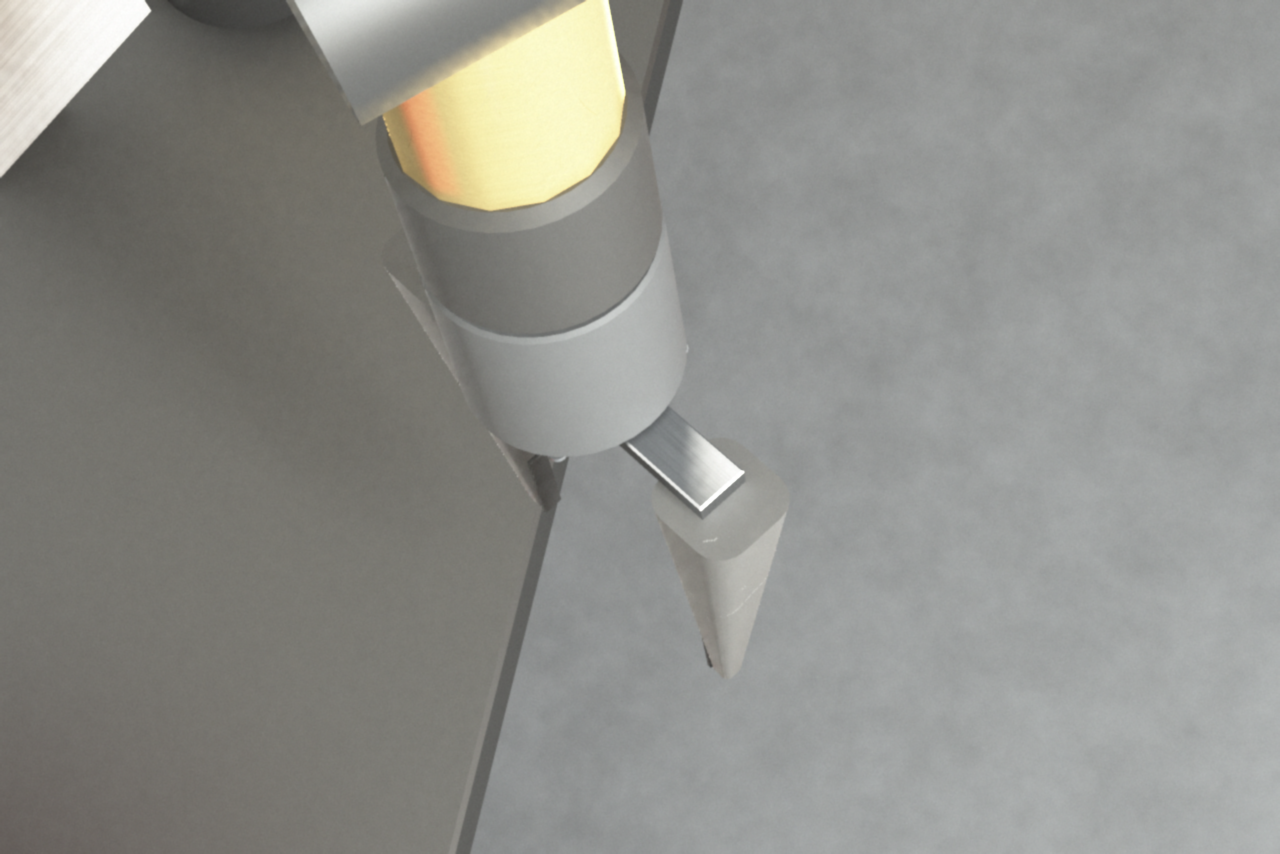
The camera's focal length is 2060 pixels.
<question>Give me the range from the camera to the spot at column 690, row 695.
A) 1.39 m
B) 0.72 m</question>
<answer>A) 1.39 m</answer>
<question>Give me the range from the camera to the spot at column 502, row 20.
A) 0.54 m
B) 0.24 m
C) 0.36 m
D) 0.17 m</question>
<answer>C) 0.36 m</answer>
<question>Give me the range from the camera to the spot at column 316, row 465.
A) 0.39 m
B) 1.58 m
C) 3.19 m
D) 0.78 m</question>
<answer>D) 0.78 m</answer>
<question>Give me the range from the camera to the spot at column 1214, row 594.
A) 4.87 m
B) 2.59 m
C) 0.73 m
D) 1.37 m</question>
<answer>D) 1.37 m</answer>
